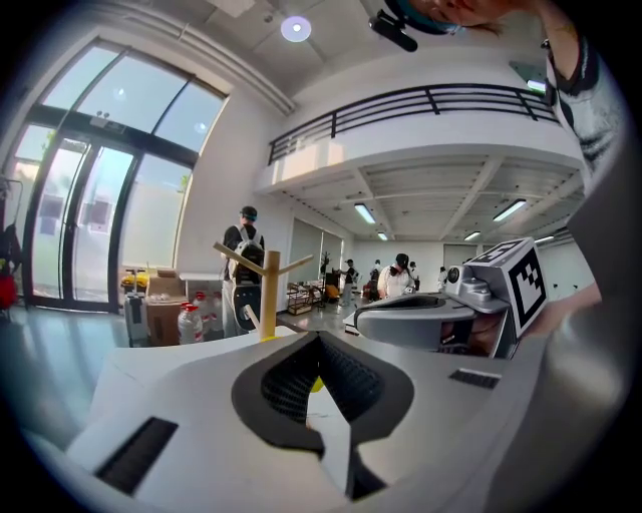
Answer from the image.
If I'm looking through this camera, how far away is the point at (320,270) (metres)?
4.98
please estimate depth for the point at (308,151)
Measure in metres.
2.07
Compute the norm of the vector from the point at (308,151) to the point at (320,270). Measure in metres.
3.61
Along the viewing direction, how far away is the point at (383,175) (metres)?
2.28
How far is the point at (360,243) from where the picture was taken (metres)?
5.89
